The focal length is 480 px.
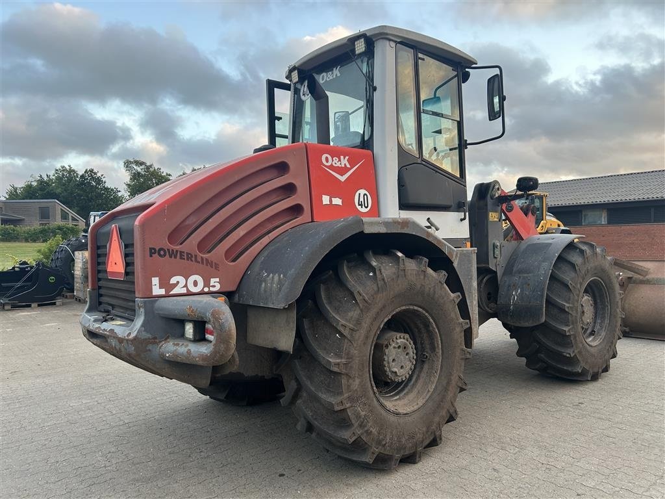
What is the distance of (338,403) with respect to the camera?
274cm

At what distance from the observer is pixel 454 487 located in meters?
2.84

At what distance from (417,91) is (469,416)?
2.74 metres

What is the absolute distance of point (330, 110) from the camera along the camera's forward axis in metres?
4.06

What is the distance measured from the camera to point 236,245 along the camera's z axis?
299cm

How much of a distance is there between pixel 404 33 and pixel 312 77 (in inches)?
33.7

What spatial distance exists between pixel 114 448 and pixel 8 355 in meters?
4.82

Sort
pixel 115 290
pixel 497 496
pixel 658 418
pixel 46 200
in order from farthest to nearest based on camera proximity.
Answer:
pixel 46 200
pixel 658 418
pixel 115 290
pixel 497 496

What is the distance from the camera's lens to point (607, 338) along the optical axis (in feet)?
16.8

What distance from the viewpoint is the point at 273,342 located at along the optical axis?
2.83 meters

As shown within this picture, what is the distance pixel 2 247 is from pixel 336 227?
76.8 feet

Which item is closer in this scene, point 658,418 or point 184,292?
point 184,292

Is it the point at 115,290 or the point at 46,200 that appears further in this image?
the point at 46,200

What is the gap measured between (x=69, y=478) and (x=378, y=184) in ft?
9.72

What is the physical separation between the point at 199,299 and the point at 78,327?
8.13 metres

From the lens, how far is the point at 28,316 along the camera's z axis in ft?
36.2

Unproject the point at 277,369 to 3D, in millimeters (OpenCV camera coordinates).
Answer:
(-359, 784, 3121)

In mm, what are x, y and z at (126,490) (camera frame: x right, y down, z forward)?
(-1276, 1493, 2949)

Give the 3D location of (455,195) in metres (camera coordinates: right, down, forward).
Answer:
(1.13, -0.50, 4.38)

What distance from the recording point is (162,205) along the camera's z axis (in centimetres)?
275

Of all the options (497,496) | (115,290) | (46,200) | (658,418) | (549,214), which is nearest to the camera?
(497,496)

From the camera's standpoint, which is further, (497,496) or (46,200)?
(46,200)

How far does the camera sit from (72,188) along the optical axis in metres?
61.9
